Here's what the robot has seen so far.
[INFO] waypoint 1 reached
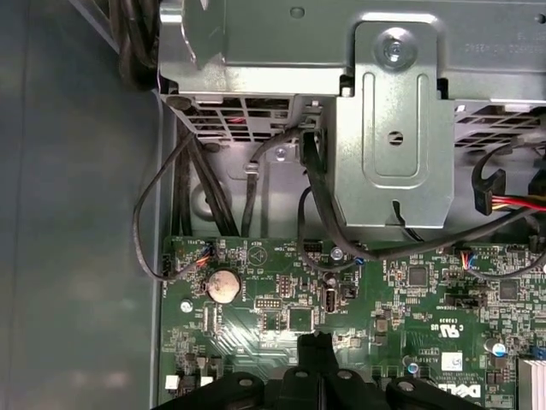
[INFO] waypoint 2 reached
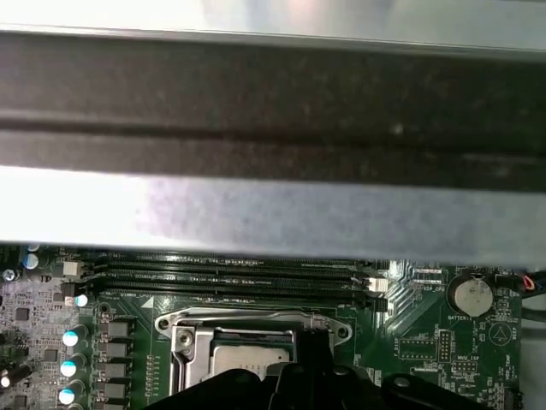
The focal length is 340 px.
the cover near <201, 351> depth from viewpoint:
16.9 centimetres.
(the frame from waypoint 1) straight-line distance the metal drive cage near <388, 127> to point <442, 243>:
10.5 centimetres.
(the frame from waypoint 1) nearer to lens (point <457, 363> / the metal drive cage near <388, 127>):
The metal drive cage near <388, 127>.
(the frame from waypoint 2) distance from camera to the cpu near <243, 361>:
16.8 centimetres.
